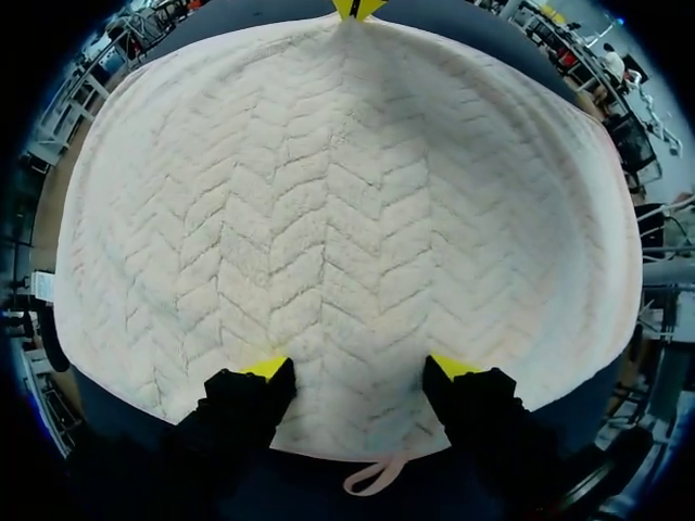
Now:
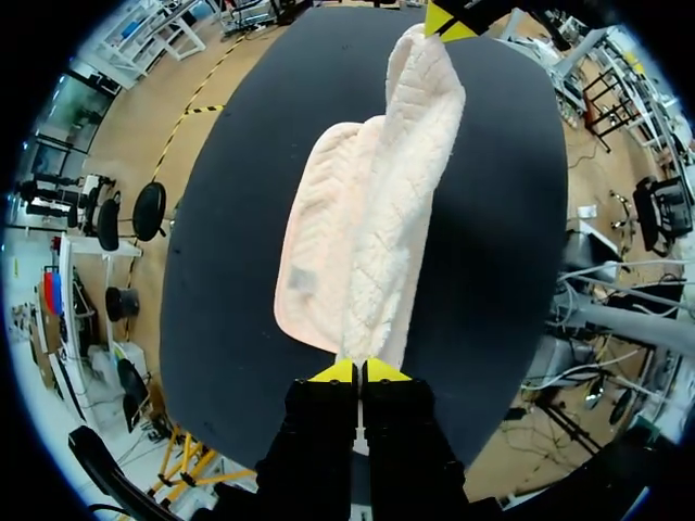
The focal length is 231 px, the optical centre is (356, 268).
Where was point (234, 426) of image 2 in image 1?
out of view
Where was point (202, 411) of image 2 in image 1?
out of view
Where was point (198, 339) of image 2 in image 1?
out of view
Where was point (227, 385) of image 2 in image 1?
out of view
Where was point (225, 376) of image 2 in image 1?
out of view
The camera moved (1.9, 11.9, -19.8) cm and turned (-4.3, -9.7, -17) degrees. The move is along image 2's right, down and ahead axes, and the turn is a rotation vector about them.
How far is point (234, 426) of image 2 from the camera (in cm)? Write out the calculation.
In image 1: out of view, so can't triangulate
Depth ≈ 31.1 cm
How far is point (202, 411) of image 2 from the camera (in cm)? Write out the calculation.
In image 1: out of view, so can't triangulate
Depth ≈ 31.5 cm
